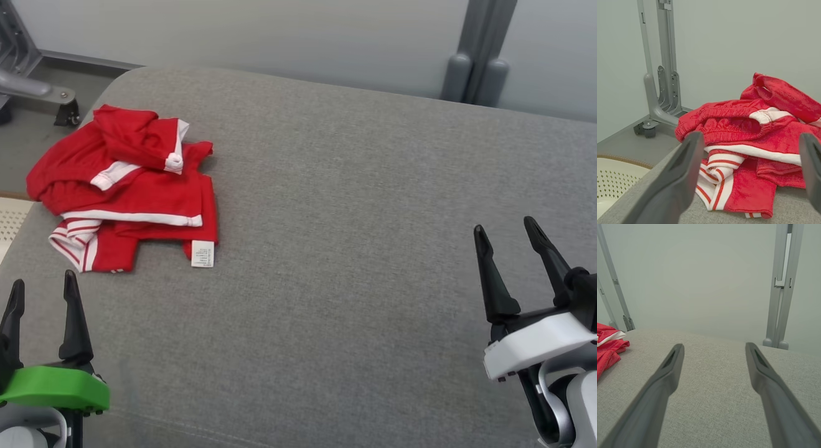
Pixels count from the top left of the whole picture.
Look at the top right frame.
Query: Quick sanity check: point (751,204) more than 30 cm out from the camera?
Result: no
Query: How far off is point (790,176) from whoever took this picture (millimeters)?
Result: 252 mm
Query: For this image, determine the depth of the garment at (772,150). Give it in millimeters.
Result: 252 mm
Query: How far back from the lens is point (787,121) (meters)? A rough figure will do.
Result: 0.27 m
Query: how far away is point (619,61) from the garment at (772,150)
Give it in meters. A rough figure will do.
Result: 0.73 m
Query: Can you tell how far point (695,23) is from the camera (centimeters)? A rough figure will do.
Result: 90 cm
